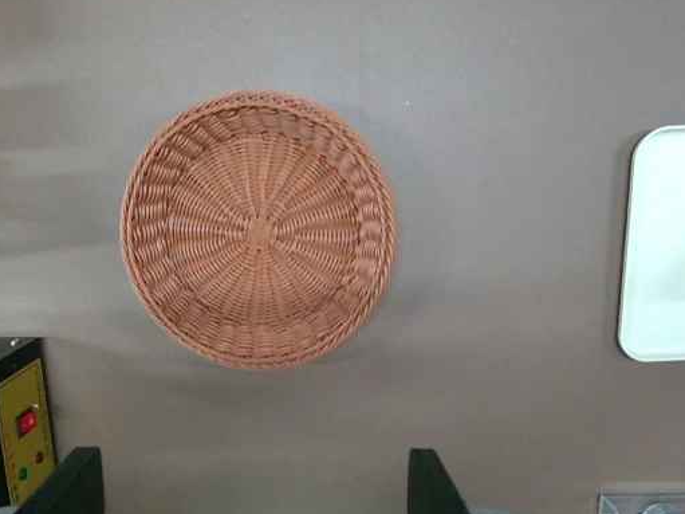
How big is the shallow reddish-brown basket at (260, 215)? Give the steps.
Actual span ≈ 29.1 cm
Edge pixels: (258, 90), (258, 368)
Apparent span = 368 − 90 = 278 px
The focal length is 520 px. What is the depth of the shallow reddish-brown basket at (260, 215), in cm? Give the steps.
Depth = focal length × actual span ÷ apparent span = 520 × 29.1 ÷ 278 = 54.4 cm
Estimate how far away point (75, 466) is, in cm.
13.3
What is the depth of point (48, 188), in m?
0.60
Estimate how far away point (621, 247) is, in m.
0.59
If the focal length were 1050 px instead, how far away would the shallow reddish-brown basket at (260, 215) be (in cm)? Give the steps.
Depth = focal length × actual span ÷ apparent span = 1050 × 29.1 ÷ 278 = 109.9 cm
